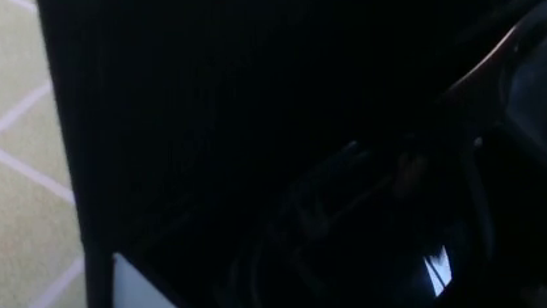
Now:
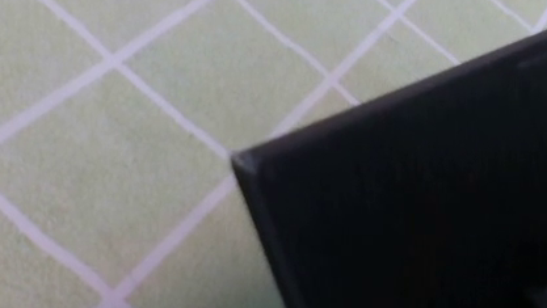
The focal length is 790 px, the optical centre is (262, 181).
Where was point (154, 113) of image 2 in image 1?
[21, 13]
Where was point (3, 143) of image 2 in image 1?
out of view
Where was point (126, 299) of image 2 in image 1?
out of view
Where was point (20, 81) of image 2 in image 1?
out of view
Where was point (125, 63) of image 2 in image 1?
out of view
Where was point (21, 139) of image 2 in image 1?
out of view
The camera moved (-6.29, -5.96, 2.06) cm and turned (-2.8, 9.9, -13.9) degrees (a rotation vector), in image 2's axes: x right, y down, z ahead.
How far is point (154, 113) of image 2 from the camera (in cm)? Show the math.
In image 1: (21, 13)
Lens distortion: small
With the camera's turn undone = (21, 13) rotated by (2.8, -9.9, 13.9) degrees = (-83, -115)
Disparity in x = -83 - 154 = -237 px
Pixels from centre = -83 - 262 = -345 px
Depth = (focal length * move right - pixels from centre * move ahead) / disparity = (790 * (-6.29) - (-345) * 2.06) / (-237) = (-4969.1 - (-710.7)) / (-237) = -4258.4 / (-237) = 18.0 cm
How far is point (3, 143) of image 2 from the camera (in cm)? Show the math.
In image 1: out of view, so can't triangulate
Depth ≈ 16.0 cm
